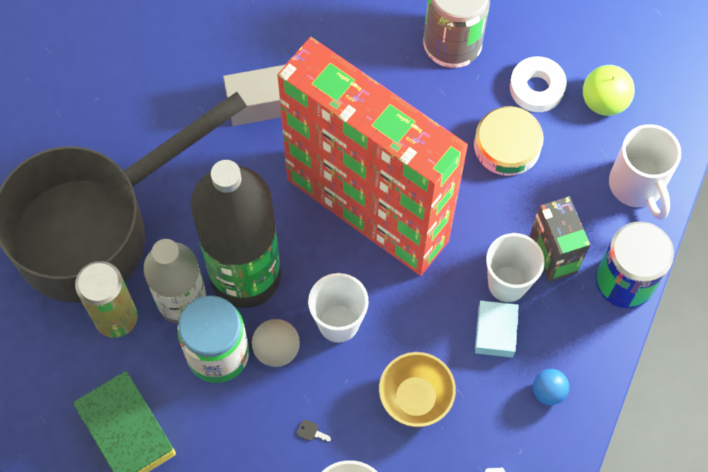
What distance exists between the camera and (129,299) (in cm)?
163.6

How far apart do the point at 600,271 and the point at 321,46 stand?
0.45m

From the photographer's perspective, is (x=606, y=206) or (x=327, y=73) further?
(x=606, y=206)

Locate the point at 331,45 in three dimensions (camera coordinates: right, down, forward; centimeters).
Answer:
(-3.0, -25.2, 184.2)

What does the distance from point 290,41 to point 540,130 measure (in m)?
0.35

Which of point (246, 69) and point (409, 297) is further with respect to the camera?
point (246, 69)

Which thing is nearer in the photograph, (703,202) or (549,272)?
(549,272)

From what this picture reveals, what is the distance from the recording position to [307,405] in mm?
1665

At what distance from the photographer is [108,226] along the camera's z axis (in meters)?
1.74

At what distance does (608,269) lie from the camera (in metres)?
1.65

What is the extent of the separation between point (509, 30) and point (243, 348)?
0.57m

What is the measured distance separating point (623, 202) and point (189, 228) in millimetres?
548

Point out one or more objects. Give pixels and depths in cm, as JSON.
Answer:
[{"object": "mug", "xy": [648, 159], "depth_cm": 177.7}]

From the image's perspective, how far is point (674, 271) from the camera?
8.784ft

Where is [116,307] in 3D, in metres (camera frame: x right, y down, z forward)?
(-0.273, 0.083, 1.601)

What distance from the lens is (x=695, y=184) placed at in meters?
1.77

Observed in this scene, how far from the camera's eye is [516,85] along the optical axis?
180.1 cm

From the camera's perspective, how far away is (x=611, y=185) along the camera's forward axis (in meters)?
1.76
